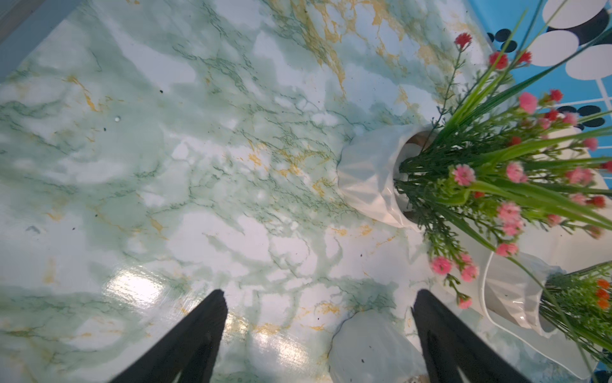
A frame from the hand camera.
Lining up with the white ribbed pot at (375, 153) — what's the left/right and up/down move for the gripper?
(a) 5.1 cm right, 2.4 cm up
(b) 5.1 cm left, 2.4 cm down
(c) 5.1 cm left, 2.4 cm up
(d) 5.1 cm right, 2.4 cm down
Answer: a
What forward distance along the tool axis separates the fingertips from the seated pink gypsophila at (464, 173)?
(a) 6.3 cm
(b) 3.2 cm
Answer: b
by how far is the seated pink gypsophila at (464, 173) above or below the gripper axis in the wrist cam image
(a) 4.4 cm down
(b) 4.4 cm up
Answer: b
